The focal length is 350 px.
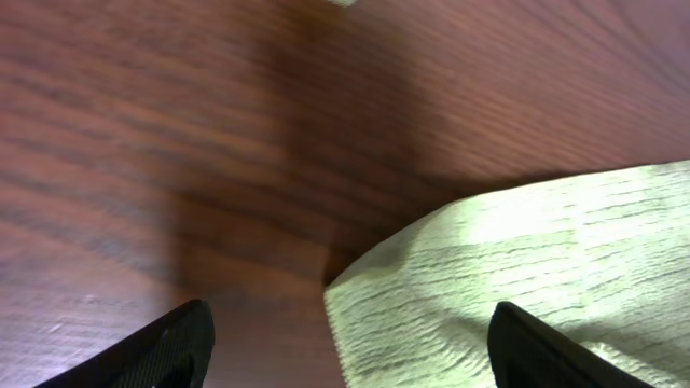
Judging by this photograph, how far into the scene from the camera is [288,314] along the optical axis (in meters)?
0.14

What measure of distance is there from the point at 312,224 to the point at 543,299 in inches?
5.32

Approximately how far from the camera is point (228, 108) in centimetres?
14.4

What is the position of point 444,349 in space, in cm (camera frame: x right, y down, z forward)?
(4.4, 7.0, 15.8)

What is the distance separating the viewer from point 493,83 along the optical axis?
19.7cm

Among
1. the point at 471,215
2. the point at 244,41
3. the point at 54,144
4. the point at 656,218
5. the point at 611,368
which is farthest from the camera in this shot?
the point at 656,218

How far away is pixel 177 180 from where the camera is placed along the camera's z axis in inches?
5.30

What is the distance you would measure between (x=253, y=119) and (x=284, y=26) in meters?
0.05

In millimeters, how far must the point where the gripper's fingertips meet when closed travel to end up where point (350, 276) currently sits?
55

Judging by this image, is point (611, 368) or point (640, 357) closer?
point (611, 368)

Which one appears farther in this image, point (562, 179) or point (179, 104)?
point (562, 179)

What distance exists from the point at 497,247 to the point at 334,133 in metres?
0.10

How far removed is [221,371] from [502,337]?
0.343 ft

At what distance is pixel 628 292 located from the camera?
0.703 feet

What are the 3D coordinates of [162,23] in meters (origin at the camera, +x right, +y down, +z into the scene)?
(-0.074, -0.068, 0.138)

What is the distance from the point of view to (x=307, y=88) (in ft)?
0.52

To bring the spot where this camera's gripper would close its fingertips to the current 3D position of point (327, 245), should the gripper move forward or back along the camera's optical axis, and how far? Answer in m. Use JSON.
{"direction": "forward", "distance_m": 0.058}

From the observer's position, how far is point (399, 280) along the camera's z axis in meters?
0.16

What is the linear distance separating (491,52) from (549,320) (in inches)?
6.01

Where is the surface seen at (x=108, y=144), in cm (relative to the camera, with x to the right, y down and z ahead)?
(-8.8, -1.8, 12.7)

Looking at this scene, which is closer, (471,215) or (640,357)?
(471,215)

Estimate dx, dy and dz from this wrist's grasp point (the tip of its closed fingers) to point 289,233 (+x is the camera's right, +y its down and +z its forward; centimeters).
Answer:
(-2.4, -1.7, 5.3)

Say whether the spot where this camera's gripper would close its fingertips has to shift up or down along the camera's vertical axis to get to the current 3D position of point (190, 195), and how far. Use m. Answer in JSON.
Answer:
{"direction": "up", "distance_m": 0.033}

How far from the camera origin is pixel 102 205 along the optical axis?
4.92 inches

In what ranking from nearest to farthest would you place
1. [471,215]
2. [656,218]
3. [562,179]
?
[471,215], [562,179], [656,218]

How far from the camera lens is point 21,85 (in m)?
0.12

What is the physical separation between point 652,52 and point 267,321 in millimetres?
324
